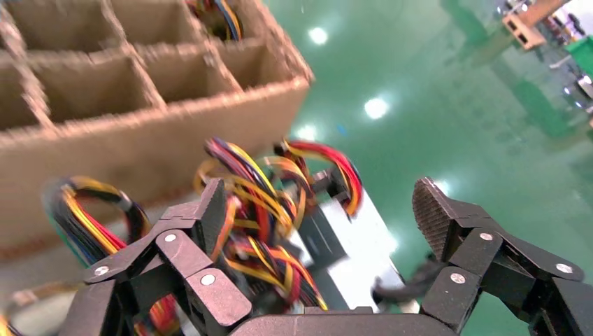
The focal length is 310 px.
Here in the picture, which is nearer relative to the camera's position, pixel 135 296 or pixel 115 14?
pixel 135 296

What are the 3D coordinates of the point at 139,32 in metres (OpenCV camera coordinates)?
(-0.207, -0.181, 0.393)

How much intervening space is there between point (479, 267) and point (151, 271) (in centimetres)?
9.6

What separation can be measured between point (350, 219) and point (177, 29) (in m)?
0.34

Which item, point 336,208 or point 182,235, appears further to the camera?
point 336,208

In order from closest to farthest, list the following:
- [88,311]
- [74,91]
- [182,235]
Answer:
[88,311] < [182,235] < [74,91]

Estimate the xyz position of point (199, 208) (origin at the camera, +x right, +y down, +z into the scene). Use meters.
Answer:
(-0.039, 0.015, 0.120)

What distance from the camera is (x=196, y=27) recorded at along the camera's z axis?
380mm

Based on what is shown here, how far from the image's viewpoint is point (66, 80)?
0.986 ft

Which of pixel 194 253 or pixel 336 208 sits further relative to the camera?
pixel 336 208

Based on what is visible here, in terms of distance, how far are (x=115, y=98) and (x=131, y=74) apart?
39mm

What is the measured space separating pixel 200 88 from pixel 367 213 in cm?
27.6

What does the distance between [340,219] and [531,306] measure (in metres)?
0.29

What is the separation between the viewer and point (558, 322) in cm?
8.0

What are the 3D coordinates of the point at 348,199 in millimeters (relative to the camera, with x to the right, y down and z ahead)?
(64, 36, 390)

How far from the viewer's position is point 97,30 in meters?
0.35

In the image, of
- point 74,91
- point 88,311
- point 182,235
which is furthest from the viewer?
point 74,91

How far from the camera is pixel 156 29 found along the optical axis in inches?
15.89

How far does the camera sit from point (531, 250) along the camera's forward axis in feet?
0.32

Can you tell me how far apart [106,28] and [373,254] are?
16.14 inches

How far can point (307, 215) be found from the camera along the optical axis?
373mm

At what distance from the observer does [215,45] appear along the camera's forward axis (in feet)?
1.25

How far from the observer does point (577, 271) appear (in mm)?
87
